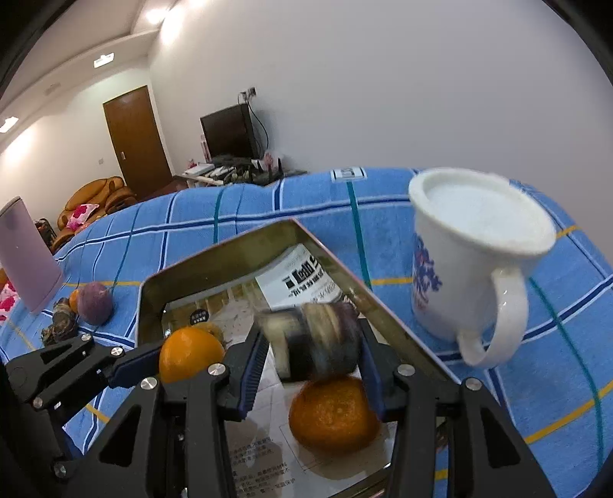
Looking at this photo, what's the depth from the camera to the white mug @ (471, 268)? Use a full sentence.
The camera's distance to the white mug @ (471, 268) comes out to 9 cm.
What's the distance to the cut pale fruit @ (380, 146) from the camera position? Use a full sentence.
I can't spot any cut pale fruit.
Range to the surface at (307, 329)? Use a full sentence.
Seen from the camera, the surface at (307, 329) lies at a depth of 10 cm.
